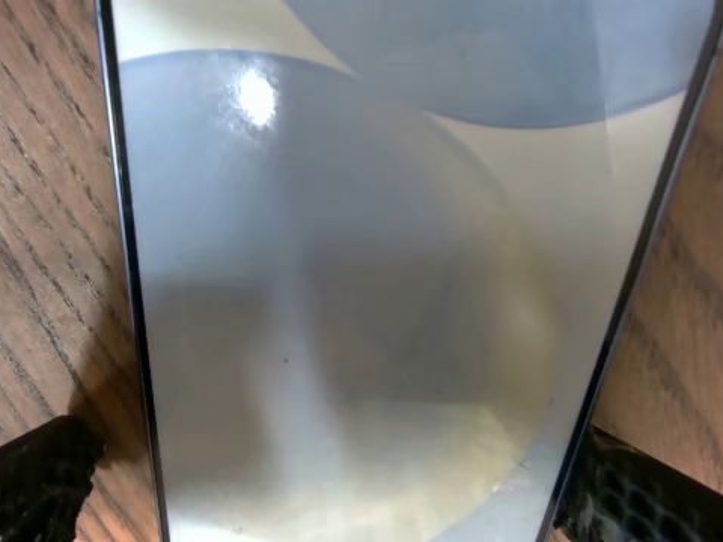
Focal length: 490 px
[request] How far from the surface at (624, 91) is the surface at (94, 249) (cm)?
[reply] 8.6 cm
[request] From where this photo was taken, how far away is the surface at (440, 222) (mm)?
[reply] 79 mm
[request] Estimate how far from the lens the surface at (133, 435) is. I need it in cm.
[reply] 9.5 cm
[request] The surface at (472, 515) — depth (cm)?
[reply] 10.5 cm
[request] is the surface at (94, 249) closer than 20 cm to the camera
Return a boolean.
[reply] True
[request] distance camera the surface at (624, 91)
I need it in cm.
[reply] 7.3 cm
